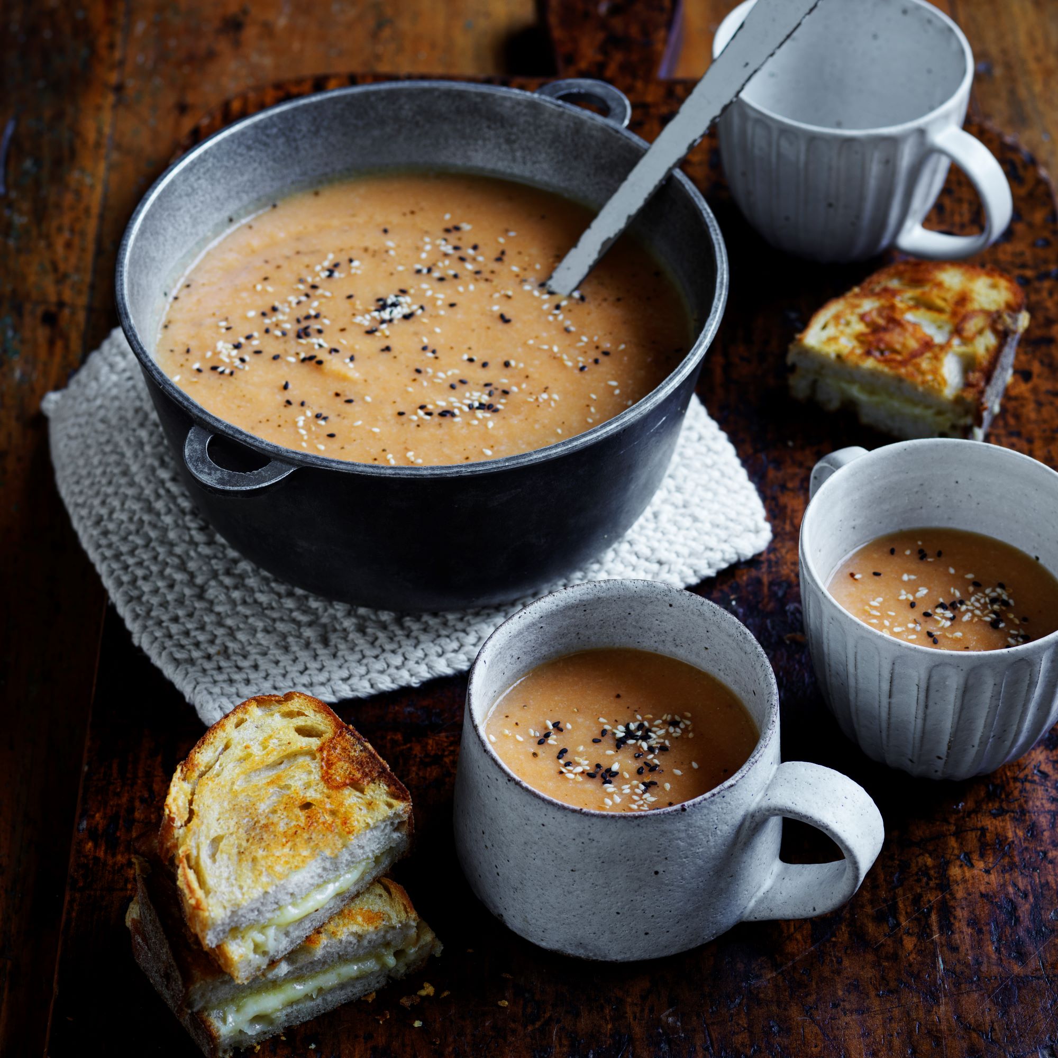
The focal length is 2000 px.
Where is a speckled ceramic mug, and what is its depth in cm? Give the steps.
Position in the image: (655, 846)
Opposite edges: (467, 703), (842, 900)
Size in the image = sqrt((842 - 467)^2 + (900 - 703)^2) = 424 px
Physical size: about 12.9 cm
Distance from the camera = focal length * physical size / size in the image = 2000 * 12.9 / 424 = 60.8 cm
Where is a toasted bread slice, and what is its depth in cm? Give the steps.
Position in the image: (277, 826)
Opposite edges: (213, 957), (334, 714)
Size in the image = sqrt((334 - 213)^2 + (957 - 714)^2) = 271 px
Physical size: about 8.4 cm
Distance from the camera = focal length * physical size / size in the image = 2000 * 8.4 / 271 = 62.0 cm
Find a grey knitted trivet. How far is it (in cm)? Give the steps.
Position in the image: (297, 626)
Opposite edges: (85, 547), (763, 547)
Size in the image = 763 - 85 = 678 px
Physical size: about 24.7 cm
Distance from the camera = focal length * physical size / size in the image = 2000 * 24.7 / 678 = 72.9 cm
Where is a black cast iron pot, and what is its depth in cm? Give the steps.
Position in the image: (418, 503)
Opposite edges: (397, 84), (439, 605)
Size in the image = sqrt((439 - 397)^2 + (605 - 84)^2) = 523 px
Physical size: about 18.1 cm
Distance from the camera = focal length * physical size / size in the image = 2000 * 18.1 / 523 = 69.2 cm
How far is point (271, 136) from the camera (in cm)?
78.0
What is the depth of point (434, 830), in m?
0.663
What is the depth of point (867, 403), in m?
0.784
